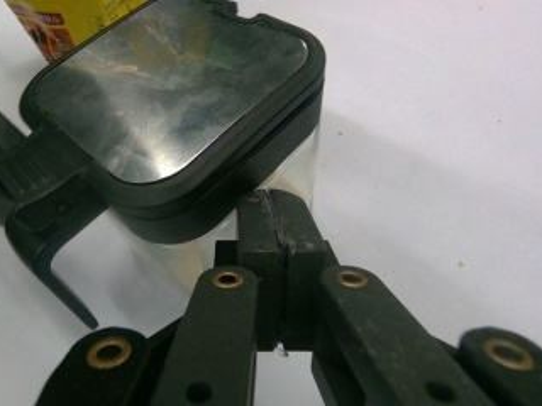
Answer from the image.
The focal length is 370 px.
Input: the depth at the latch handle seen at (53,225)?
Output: 9.8 centimetres
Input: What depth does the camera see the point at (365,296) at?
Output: 6.8 centimetres
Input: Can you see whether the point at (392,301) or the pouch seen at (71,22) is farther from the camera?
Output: The pouch seen at (71,22)
